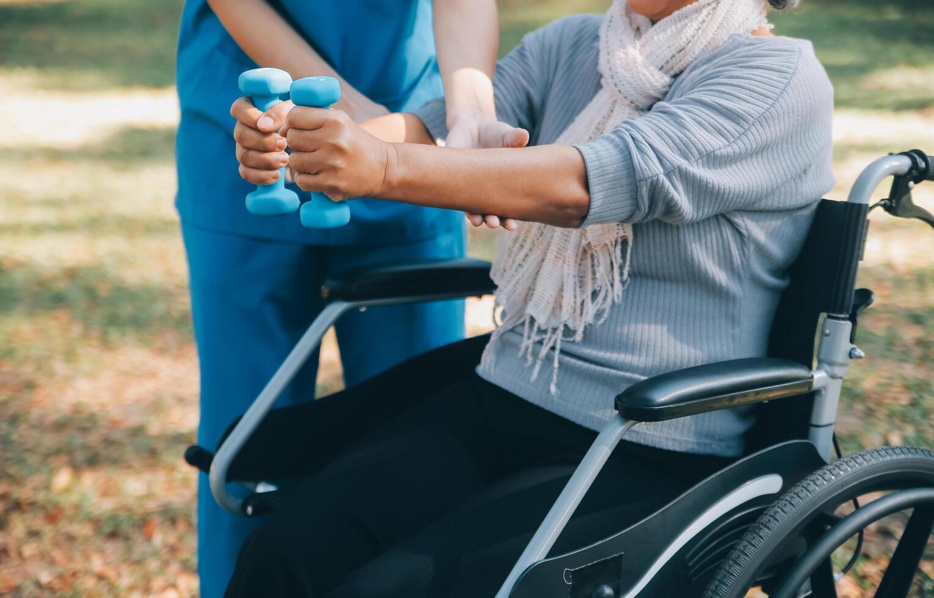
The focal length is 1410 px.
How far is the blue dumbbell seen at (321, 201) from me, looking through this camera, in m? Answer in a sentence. It's about 1.43 meters away.
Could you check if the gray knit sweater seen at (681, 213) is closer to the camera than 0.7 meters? no
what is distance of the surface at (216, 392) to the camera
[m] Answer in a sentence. It's roughly 1.91 meters from the lens.
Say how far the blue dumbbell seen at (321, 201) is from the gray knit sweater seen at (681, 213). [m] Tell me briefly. Best guess: 0.40 meters.
